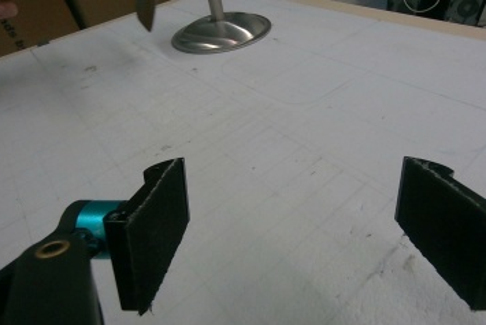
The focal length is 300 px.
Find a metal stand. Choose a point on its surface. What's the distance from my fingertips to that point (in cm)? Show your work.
Where the fingertips would meet: at (284, 187), depth ≈ 11.2 cm
Metal stand: at (223, 30), depth ≈ 41.9 cm
Forward = object depth - fingertip depth = 41.9 - 11.2 = 30.7 cm
Right of the fingertips ≈ -6.0 cm
Down from the fingertips ≈ -19.8 cm
Total distance = √(forward² + right² + down²) = √(30.7² + (-6.0)² + (-19.8)²) = 37.0 cm
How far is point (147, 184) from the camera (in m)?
0.083
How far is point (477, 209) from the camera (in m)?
0.069
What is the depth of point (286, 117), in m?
0.264
